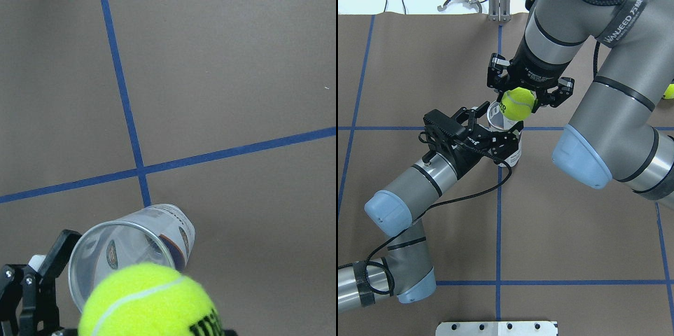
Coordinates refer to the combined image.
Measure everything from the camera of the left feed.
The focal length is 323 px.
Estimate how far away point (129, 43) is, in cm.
43.2
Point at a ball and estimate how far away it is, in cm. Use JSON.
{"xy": [150, 302], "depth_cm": 12.9}
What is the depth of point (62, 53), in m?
0.456
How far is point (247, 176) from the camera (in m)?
0.394
